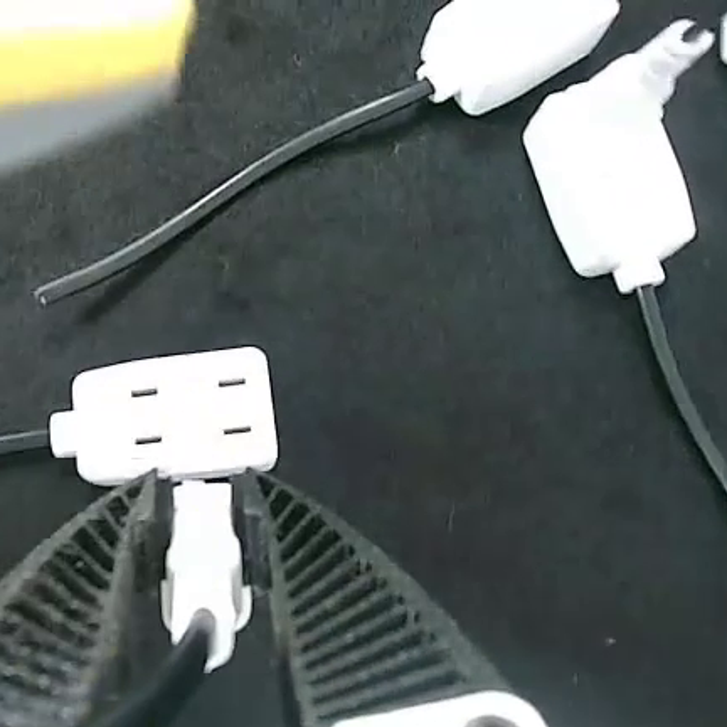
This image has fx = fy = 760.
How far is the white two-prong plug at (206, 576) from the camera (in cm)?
12.0
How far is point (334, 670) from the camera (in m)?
0.088
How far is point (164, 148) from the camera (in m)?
0.222
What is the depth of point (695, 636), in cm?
19.2
